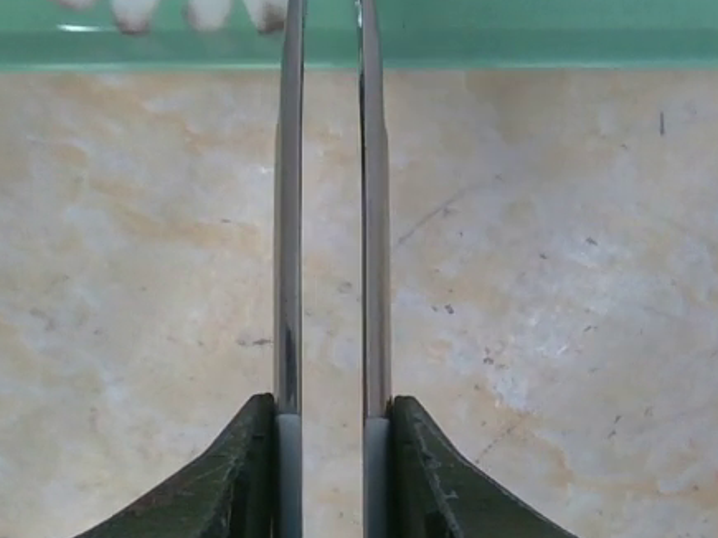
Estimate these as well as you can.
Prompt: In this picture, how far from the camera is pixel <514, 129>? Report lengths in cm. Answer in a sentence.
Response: Pixel <514, 129> is at a depth of 21.8 cm.

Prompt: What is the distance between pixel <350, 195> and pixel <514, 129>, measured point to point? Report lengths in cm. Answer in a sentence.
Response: The distance separating pixel <350, 195> and pixel <514, 129> is roughly 5.4 cm.

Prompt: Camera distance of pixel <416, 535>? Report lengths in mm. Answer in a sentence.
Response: Pixel <416, 535> lies at roughly 93 mm from the camera.

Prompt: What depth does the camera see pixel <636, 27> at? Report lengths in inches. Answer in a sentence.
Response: Pixel <636, 27> is at a depth of 8.1 in.

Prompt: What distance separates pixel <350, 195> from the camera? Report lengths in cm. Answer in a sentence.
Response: Pixel <350, 195> lies at roughly 22.8 cm from the camera.

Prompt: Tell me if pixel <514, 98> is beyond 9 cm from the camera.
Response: Yes.

